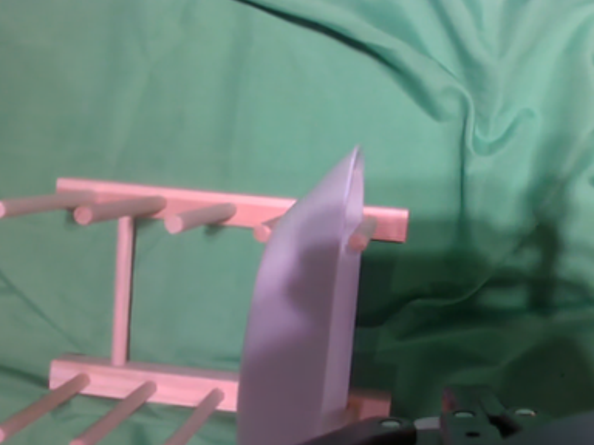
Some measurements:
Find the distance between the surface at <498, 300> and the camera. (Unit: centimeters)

Approx. 40.7 cm

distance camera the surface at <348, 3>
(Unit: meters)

Approx. 0.404 m

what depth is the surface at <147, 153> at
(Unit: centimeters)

Approx. 43.7 cm

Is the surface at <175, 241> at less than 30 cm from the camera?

Nope

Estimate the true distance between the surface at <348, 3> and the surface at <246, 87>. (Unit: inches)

Approx. 3.0 in

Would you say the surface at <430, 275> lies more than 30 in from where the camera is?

Nope

